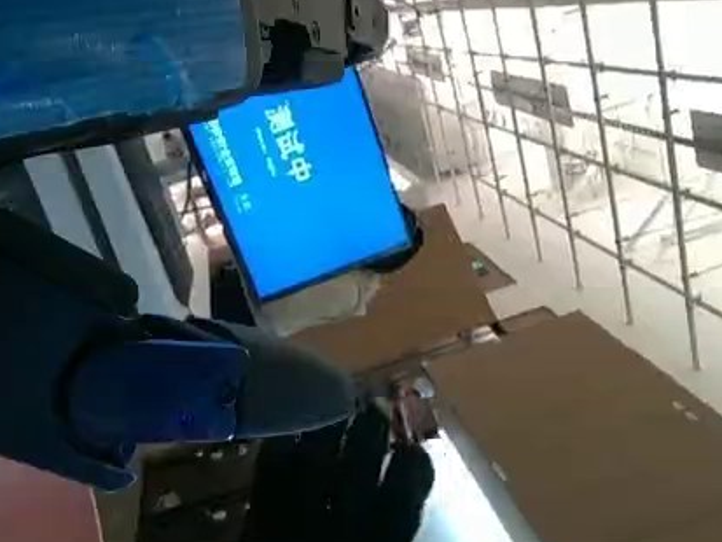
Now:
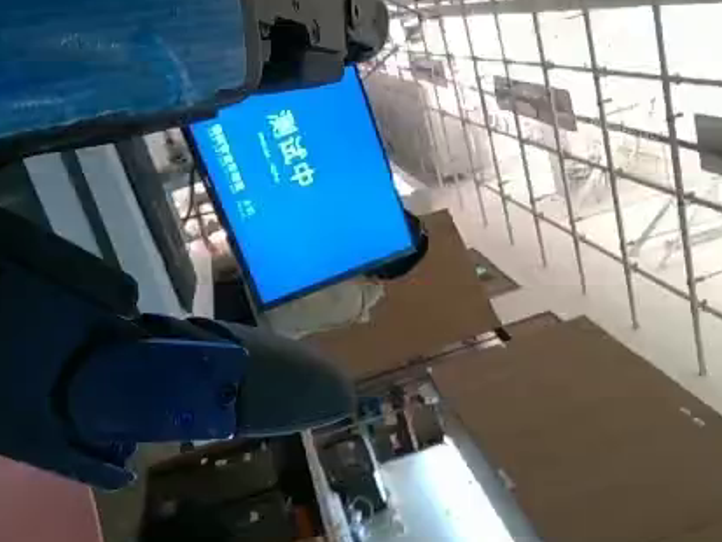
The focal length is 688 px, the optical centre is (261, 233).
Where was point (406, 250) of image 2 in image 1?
[402, 245]
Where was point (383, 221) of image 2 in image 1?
[379, 216]
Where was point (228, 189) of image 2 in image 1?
[225, 184]
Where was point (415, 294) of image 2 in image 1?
[411, 289]
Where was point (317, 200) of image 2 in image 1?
[314, 195]
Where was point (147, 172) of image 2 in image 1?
[145, 168]
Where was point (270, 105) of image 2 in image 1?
[268, 103]
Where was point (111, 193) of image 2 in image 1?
[108, 188]
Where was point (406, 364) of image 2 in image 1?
[401, 358]
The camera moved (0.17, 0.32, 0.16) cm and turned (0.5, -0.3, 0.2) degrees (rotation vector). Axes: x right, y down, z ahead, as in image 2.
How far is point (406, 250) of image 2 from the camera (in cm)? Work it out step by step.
In image 1: (402, 245)
Lens distortion: small
With the camera's turn undone = (402, 245) rotated by (-0.5, 0.3, -0.2) degrees = (406, 251)
Parallax in y = 251 - 250 = 1 px, too small to triangulate
Estimated depth ≈ 142.1 cm
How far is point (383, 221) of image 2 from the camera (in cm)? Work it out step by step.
In image 1: (379, 216)
Lens distortion: small
With the camera's turn undone = (379, 216) rotated by (-0.5, 0.3, -0.2) degrees = (383, 222)
Parallax in y = 222 - 221 = 1 px, too small to triangulate
Estimated depth ≈ 139.8 cm
